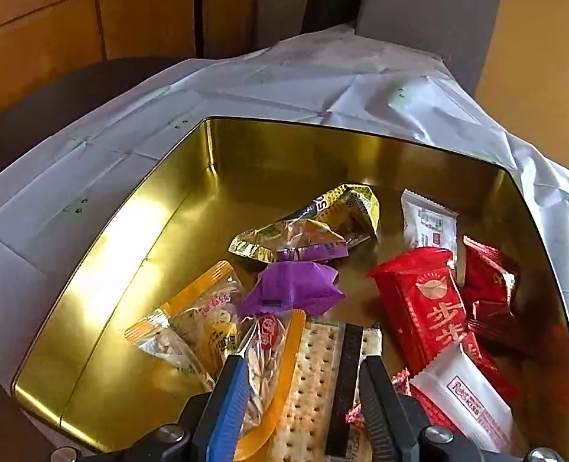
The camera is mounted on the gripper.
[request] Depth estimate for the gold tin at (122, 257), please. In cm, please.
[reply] 22.1 centimetres
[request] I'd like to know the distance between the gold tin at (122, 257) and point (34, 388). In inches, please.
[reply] 4.1 inches
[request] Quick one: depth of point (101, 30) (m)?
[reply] 0.710 metres
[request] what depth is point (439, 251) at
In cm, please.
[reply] 22.1 centimetres
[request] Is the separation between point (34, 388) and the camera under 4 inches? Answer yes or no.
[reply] No
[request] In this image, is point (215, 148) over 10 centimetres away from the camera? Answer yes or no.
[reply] Yes
